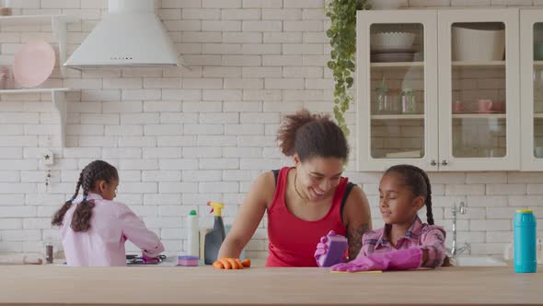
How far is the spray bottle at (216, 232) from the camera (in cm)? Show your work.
Edge pixels: (216, 201), (211, 264)
Actual span ≈ 34.4 cm
Span in the image = sqrt((216 - 211)^2 + (264 - 201)^2) = 63 px
Focal length ≈ 850 px
Distance from the camera = focal length * actual span / span in the image = 850 * 34.4 / 63 = 464.1 cm
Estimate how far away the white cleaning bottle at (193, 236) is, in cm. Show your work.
Edge pixels: (193, 209), (193, 256)
Actual span ≈ 26.0 cm
Span in the image = 256 - 209 = 47 px
Distance from the camera = focal length * actual span / span in the image = 850 * 26.0 / 47 = 470.2 cm
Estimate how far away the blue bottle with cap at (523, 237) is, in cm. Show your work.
Edge pixels: (524, 209), (525, 273)
Actual span ≈ 18.7 cm
Span in the image = sqrt((525 - 524)^2 + (273 - 209)^2) = 64 px
Distance from the camera = focal length * actual span / span in the image = 850 * 18.7 / 64 = 248.4 cm
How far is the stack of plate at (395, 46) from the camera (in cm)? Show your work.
Edge pixels: (370, 44), (413, 44)
Actual span ≈ 24.4 cm
Span in the image = 413 - 370 = 43 px
Distance from the camera = focal length * actual span / span in the image = 850 * 24.4 / 43 = 482.3 cm
